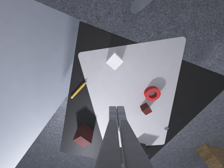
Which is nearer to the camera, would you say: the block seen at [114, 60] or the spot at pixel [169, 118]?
I'd say the block seen at [114, 60].
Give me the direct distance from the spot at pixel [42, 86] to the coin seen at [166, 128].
roughly 27.3 inches
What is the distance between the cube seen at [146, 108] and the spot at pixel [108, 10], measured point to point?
Estimated: 38.6 inches.
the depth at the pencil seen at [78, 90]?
Its depth is about 14.8 inches.
